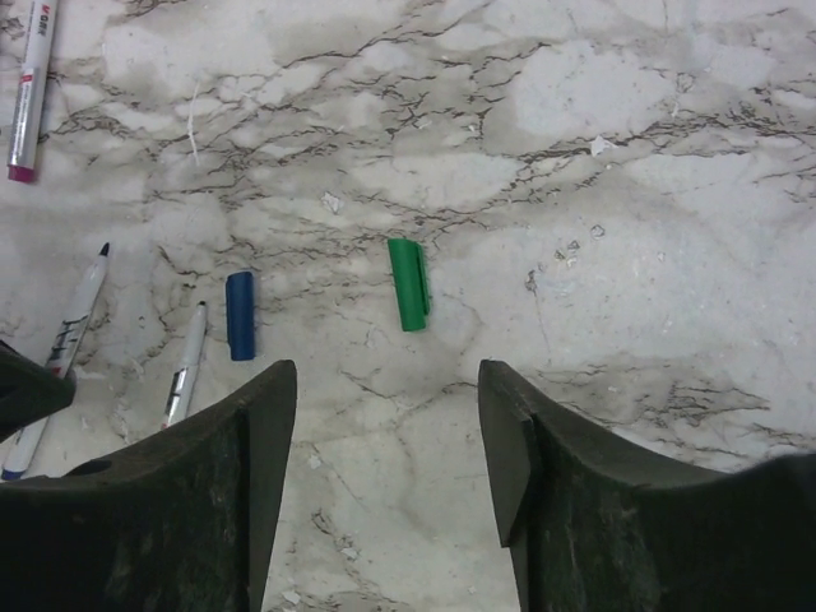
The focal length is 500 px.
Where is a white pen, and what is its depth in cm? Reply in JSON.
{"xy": [72, 330], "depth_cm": 25.8}
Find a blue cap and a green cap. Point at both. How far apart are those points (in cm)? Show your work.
Blue cap: pixel (239, 283), depth: about 23.3 cm
Green cap: pixel (406, 254), depth: about 22.1 cm
Difference in the image plane: about 7.9 cm
Depth difference = 23.3 - 22.1 = 1.2 cm
Distance = sqrt(difference in the image plane^2 + depth difference^2) = sqrt(7.9^2 + 1.2^2) = 8.0 cm
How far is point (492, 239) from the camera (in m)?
0.225
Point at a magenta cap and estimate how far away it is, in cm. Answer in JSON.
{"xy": [23, 175], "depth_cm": 25.5}
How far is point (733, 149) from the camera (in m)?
0.209
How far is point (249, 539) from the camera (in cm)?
10.0
